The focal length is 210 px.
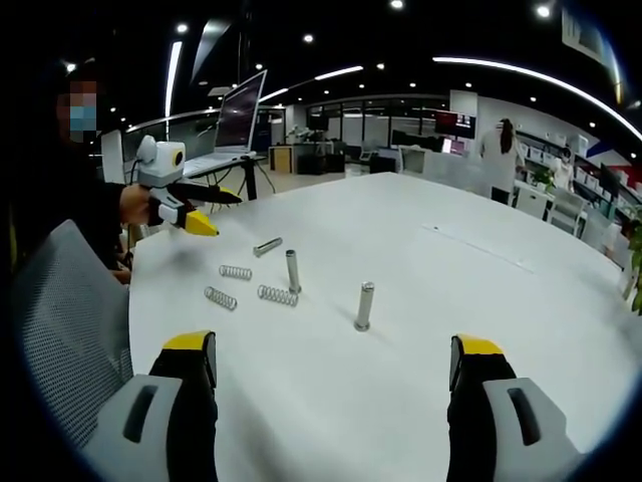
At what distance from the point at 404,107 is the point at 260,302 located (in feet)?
21.60

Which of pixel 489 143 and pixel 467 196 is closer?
pixel 467 196

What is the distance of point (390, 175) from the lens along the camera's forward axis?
1.03 metres

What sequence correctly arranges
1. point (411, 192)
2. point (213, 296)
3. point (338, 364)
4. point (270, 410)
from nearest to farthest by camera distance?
point (270, 410)
point (338, 364)
point (213, 296)
point (411, 192)

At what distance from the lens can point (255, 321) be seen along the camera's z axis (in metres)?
0.22

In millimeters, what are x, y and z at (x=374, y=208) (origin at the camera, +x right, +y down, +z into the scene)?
(121, -99, 555)

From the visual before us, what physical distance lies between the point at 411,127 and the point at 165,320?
21.295 ft

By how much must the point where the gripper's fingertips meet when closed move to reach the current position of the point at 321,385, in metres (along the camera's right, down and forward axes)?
(-0.011, 0.060, 0.031)

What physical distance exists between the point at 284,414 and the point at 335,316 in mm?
124

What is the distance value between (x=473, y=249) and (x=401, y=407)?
354 millimetres

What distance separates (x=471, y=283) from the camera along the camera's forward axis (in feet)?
0.89

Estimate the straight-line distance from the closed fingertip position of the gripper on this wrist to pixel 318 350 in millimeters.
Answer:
78

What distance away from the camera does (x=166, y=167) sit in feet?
0.74

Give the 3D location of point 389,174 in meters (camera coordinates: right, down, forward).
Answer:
(0.325, -0.384, 1.074)

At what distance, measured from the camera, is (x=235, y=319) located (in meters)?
0.22

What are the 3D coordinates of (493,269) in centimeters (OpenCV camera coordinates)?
(29.6, 4.4, 30.0)

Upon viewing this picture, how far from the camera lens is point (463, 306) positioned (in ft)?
0.76

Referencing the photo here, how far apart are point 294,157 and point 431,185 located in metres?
4.46

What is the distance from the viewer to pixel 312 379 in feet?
0.53

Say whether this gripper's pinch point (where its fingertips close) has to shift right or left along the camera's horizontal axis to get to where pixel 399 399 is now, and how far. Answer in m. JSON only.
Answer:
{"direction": "right", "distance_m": 0.056}

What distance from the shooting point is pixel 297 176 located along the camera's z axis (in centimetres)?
475.0

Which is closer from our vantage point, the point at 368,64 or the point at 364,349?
the point at 364,349

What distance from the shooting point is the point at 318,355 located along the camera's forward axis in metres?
0.18

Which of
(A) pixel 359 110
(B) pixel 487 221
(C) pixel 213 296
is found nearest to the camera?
(C) pixel 213 296

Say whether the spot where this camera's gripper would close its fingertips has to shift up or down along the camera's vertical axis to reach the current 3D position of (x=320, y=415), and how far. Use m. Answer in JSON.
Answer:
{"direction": "down", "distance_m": 0.075}

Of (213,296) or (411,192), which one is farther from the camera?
(411,192)

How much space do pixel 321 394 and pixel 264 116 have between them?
6.88 m
